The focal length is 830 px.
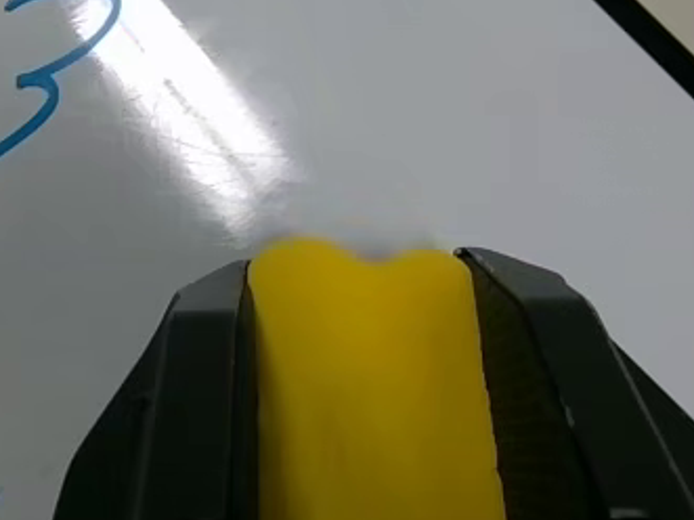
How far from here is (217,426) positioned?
2.65 inches

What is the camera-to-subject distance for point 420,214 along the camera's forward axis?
11.6cm

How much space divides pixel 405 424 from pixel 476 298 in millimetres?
18

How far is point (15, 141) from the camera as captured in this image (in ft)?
0.37

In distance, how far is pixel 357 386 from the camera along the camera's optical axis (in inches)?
3.47

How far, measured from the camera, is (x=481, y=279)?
94 millimetres

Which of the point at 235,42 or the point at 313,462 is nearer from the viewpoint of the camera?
the point at 313,462

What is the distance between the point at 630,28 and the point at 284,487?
3.27 inches

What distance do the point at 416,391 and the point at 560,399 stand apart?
2.1cm

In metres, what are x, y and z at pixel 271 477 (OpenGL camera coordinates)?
(-0.008, -0.022, -0.084)

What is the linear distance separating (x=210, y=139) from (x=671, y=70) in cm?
6.7

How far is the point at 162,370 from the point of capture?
2.88 inches

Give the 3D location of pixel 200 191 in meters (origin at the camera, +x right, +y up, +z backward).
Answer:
(-0.021, 0.010, -0.115)

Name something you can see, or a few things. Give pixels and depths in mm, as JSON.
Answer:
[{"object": "yellow eraser", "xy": [374, 447], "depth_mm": 85}]

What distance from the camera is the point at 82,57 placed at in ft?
0.38

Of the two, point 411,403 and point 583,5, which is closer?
point 411,403

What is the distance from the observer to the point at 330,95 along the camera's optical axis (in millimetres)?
118
